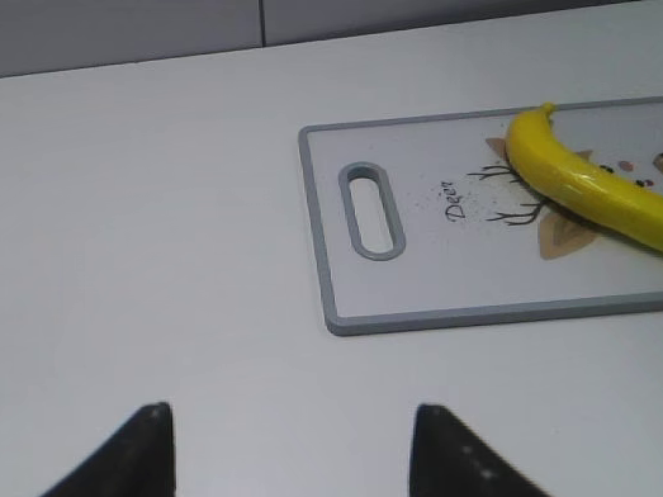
The approach-axis offset between the TCP and the banana is 333 mm.
To reach the banana, the hand has to go right.
